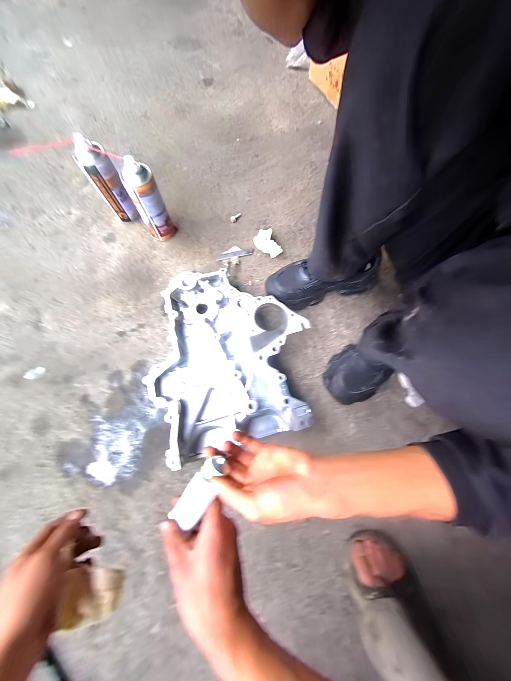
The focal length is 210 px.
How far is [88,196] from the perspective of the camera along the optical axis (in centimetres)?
62.6

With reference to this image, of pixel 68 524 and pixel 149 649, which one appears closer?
pixel 68 524

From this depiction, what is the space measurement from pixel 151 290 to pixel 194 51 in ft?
3.164

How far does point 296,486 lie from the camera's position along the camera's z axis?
229 mm

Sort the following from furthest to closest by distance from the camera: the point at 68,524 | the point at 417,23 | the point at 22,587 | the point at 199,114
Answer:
the point at 199,114
the point at 68,524
the point at 22,587
the point at 417,23

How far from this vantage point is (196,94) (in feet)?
2.442

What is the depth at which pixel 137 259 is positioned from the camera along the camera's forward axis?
1.897 feet

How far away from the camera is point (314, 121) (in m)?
0.736

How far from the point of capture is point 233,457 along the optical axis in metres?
0.299

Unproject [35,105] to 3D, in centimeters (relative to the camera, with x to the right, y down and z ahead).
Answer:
(-69.7, -74.6, 68.0)

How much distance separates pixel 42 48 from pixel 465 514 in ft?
5.393

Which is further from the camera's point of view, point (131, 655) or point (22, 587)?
point (131, 655)

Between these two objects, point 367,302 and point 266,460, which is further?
point 367,302

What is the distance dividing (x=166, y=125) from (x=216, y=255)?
0.518m

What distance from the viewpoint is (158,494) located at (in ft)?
1.466

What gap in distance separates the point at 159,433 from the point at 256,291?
40.8 cm

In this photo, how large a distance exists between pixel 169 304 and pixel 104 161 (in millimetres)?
329

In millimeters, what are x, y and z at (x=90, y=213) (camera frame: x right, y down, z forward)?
(-466, -358, 606)

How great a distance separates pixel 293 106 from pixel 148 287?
0.807 metres

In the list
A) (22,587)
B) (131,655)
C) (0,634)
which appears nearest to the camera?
(0,634)

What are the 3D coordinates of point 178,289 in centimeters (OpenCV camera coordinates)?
(-18.5, -12.1, 51.3)

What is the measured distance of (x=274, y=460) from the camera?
0.275 meters

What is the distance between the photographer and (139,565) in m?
0.419
